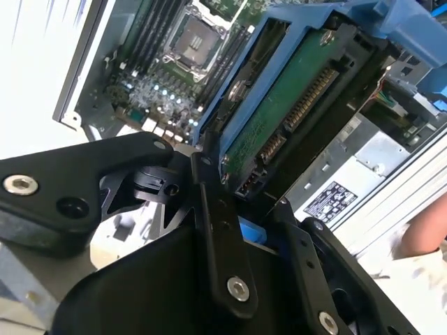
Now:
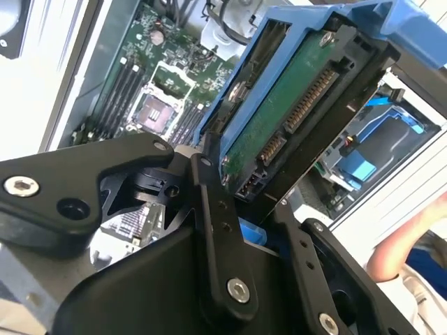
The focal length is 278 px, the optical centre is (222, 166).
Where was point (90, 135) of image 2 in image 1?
[122, 66]
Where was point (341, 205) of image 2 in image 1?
[416, 138]
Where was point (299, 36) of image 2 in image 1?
moved
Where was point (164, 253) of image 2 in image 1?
on the gripper
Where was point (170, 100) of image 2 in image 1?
[217, 21]
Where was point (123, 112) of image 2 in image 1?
[160, 39]
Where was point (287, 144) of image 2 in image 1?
moved
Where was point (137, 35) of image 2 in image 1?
out of view
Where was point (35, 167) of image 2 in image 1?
on the gripper
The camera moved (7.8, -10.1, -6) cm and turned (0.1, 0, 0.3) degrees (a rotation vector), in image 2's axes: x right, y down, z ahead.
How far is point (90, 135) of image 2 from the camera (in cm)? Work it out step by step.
In image 1: (122, 66)
Lens distortion: small
With the camera's turn undone = (122, 66) rotated by (-0.1, 0, -0.3) degrees = (122, 67)
Disparity in y = 67 - 135 = -68 px
Pixels from centre = 67 - 166 = -99 px
Depth = (focal length * move down - pixels from centre * move ahead) / disparity = (278 * (-10.1) - (-99) * (-6)) / (-68) = (-2807.8 - 594) / (-68) = -3401.8 / (-68) = 50.0 cm
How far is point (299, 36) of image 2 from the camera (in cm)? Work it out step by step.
In image 1: it moved, so can't triangulate
Estimated depth ≈ 11.1 cm
